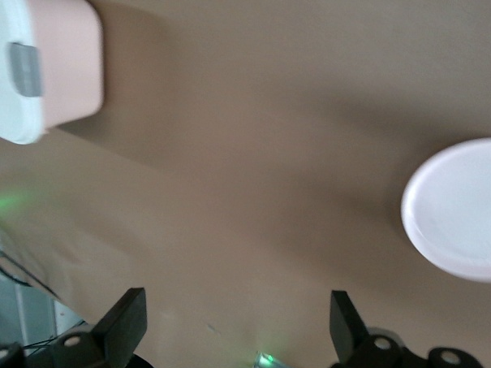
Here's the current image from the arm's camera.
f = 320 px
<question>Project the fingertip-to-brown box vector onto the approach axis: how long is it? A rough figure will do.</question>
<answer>I can't see the brown box here.</answer>
